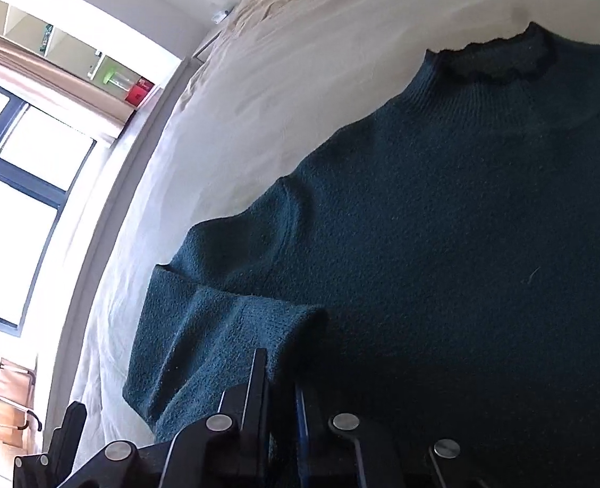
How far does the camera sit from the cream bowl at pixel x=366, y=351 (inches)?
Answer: Not in this picture
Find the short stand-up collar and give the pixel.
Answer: x=497, y=59
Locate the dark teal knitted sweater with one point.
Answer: x=476, y=229
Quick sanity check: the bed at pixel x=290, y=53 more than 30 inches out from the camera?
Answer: Nope
